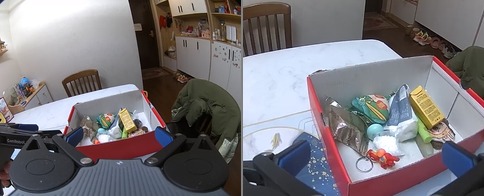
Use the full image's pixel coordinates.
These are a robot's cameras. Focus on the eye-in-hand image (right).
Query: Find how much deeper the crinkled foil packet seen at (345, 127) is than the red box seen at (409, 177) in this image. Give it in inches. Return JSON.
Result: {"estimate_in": 3.0}
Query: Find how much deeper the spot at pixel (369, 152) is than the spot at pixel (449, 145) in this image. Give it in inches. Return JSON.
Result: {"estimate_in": 8.4}
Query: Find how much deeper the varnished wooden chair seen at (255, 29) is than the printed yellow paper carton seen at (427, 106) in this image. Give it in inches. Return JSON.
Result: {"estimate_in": 26.8}
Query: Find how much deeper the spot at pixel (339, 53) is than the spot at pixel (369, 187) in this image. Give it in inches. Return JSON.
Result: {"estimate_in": 15.5}
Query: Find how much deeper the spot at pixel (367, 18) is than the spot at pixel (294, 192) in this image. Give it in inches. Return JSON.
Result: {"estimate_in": 113.2}
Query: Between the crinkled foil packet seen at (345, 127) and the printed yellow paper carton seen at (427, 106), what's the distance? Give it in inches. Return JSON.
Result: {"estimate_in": 5.9}
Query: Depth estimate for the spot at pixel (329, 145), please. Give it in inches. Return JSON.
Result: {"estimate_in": 10.3}
